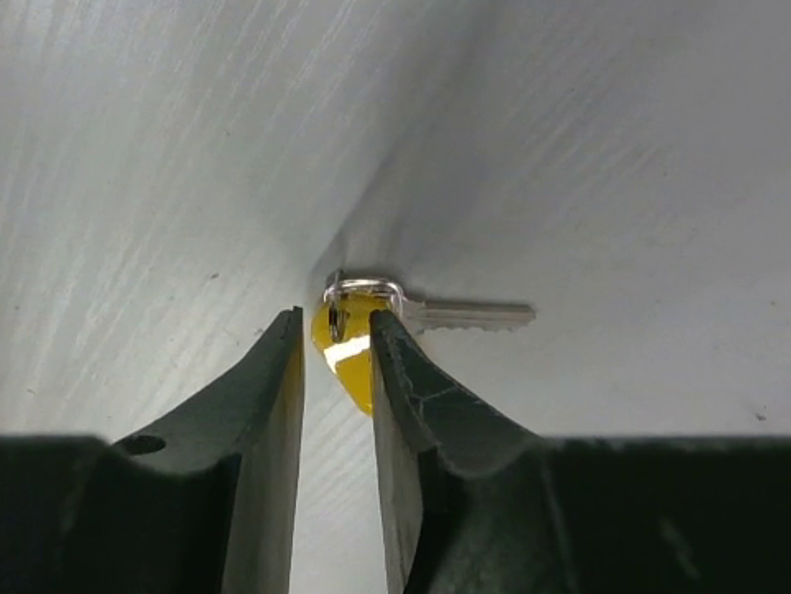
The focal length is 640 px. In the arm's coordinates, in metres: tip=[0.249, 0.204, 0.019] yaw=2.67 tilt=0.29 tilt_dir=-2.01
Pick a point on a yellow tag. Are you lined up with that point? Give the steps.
Yellow tag: pixel (347, 357)
Spot straight below the gripper: (337, 305)
Error right in the image ≈ 0.003 m
Error up in the image ≈ -0.015 m
Image right, in the arm's axes = (cos(yaw), sin(yaw)) = (cos(2.67), sin(2.67)) = (-0.891, 0.454)
Image up, in the arm's axes = (-sin(yaw), cos(yaw)) = (-0.454, -0.891)
Move = error right * image right + error up * image up = 0.003 * (-0.891, 0.454) + (-0.015) * (-0.454, -0.891) = (0.004, 0.015) m
New position = tip + move = (0.249, 0.204) + (0.004, 0.015) = (0.253, 0.219) m
Distance to move = sqrt(0.004^2 + 0.015^2) = 0.016 m
Lined up (within 0.02 m)? 0.016 < 0.02, so yes
